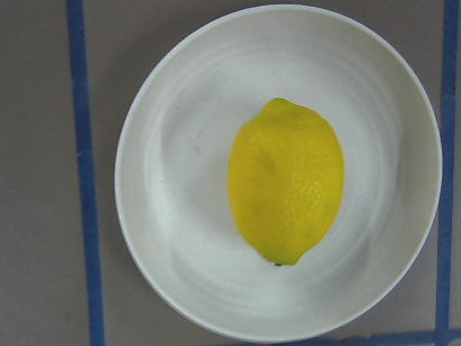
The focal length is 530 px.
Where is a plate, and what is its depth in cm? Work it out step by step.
Position in the image: (314, 58)
Edges: (278, 5), (278, 340)
Size in the image = 340 - 5 = 335 px
Real size ~ 20.0 cm
Depth = focal length * real size / size in the image = 530 * 20.0 / 335 = 31.6 cm
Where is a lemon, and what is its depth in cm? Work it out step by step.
Position in the image: (286, 157)
Edges: (285, 100), (285, 264)
Size in the image = 264 - 100 = 164 px
Real size ~ 9.0 cm
Depth = focal length * real size / size in the image = 530 * 9.0 / 164 = 29.1 cm
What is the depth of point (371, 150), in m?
0.336
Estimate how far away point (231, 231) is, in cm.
33.7
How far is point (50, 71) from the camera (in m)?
0.316
